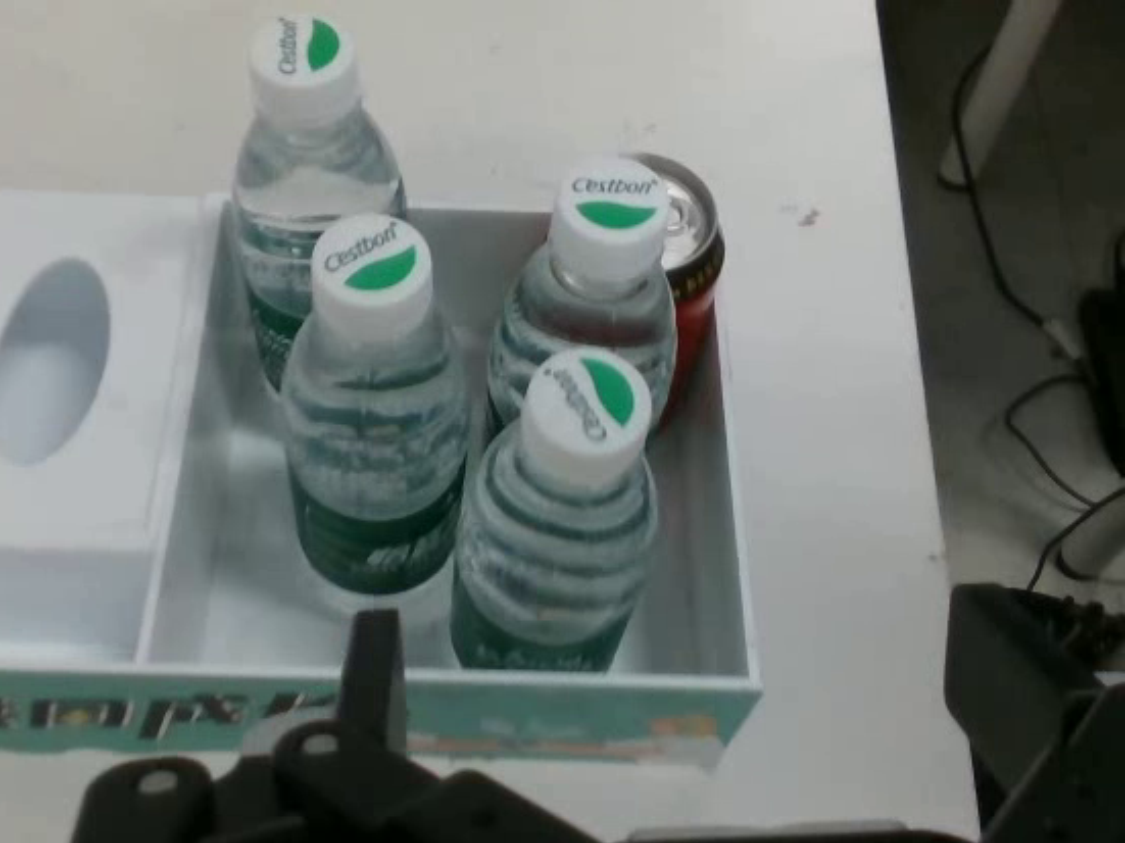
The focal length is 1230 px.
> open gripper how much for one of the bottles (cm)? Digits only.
5.7
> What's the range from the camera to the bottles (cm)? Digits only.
35.1
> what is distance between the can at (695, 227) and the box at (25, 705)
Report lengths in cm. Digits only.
27.6
